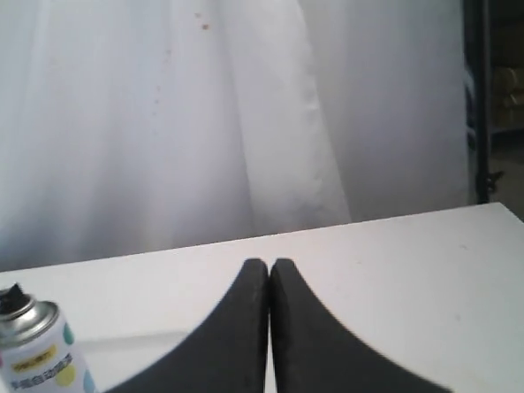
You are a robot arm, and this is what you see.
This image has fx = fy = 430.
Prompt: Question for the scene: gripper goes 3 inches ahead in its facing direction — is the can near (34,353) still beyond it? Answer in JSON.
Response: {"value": true}

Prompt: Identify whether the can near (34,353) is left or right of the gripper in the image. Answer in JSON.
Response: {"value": "left"}

